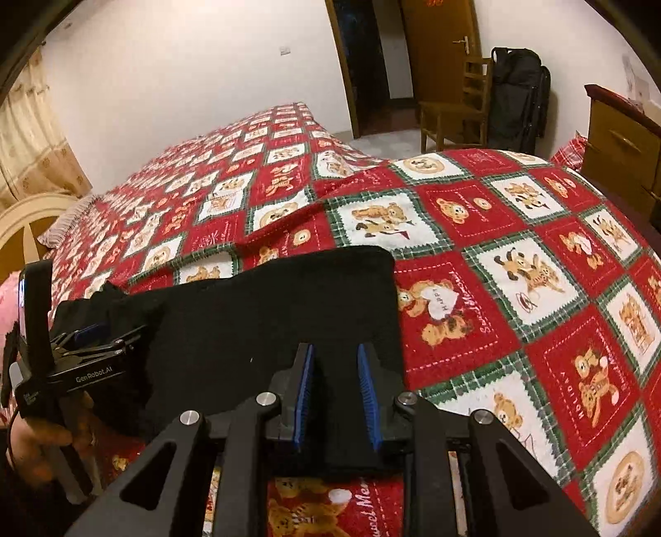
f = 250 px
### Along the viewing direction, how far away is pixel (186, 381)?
14.6 centimetres

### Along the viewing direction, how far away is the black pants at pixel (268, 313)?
16.0 centimetres

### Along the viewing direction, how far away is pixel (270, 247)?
23.5 centimetres

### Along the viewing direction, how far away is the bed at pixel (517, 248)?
17.2 centimetres

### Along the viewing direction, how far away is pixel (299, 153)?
41.0 centimetres

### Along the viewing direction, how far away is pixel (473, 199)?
22.3 centimetres

